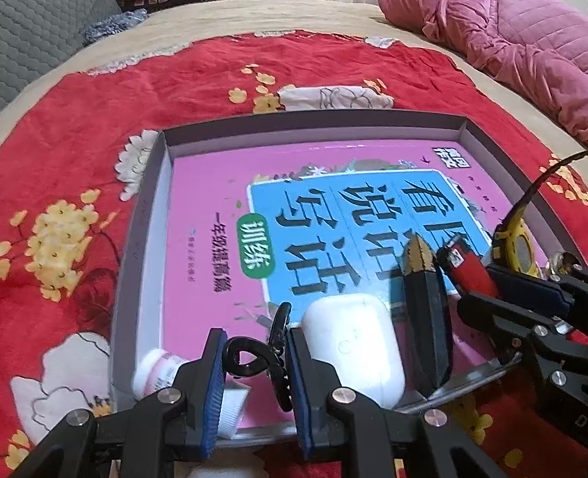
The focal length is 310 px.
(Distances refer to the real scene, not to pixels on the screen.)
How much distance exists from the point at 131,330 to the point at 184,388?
6.4 centimetres

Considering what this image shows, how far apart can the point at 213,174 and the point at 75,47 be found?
3.745 feet

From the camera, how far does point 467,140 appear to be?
0.272 meters

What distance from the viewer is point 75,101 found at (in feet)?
1.150

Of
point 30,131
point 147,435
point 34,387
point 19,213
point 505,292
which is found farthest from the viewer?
point 30,131

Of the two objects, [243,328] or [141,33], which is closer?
[243,328]

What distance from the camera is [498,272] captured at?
0.471ft

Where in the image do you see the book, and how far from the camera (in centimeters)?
[202, 210], 20.2 centimeters

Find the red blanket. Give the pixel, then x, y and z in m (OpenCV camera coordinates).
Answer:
(14, 160), at (-0.339, -0.107, 0.247)

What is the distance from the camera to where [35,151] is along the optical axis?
0.860 feet

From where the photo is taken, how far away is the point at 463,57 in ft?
2.150

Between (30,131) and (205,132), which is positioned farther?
(30,131)

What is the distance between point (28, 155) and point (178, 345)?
0.330 metres

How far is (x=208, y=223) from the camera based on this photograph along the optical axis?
0.636 feet

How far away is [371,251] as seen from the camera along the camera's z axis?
7.22 inches

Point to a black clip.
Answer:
(242, 356)

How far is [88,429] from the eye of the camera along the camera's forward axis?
52 mm

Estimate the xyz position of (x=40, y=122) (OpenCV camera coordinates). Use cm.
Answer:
(-37.1, -18.7, 31.3)

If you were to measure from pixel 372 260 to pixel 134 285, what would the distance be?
136 millimetres

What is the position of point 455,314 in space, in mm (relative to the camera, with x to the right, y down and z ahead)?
(96, 42, 157)
